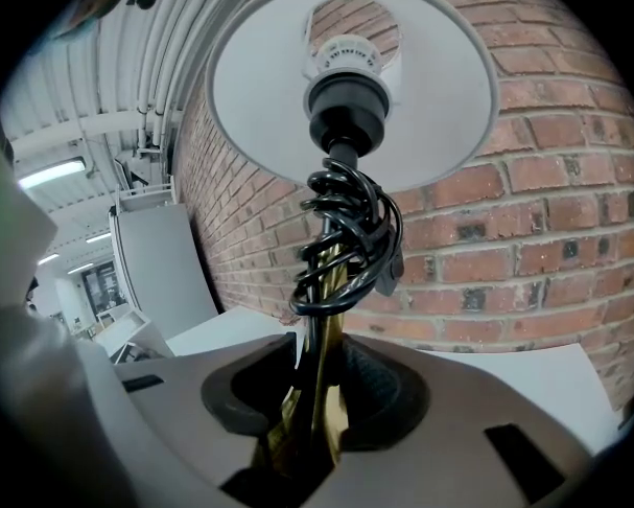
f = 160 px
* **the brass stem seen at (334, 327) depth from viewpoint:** 86 mm
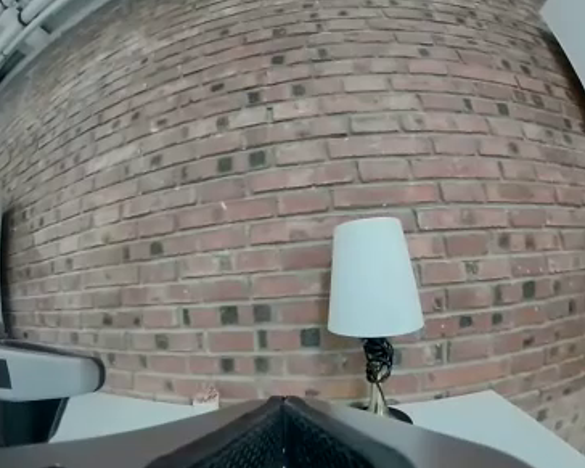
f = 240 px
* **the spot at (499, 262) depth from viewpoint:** 465 mm
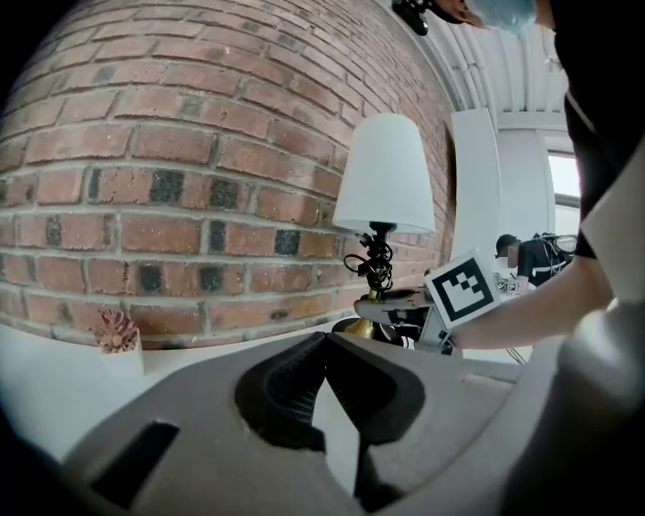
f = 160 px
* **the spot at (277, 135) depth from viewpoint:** 203 mm
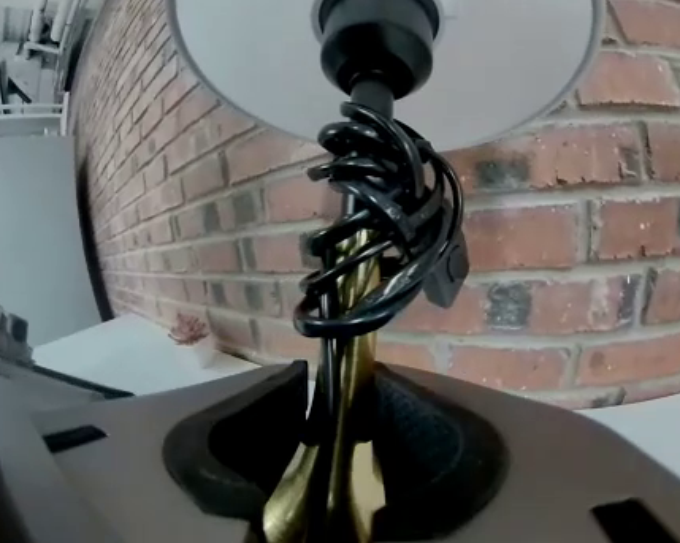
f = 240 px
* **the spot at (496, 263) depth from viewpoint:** 172 mm
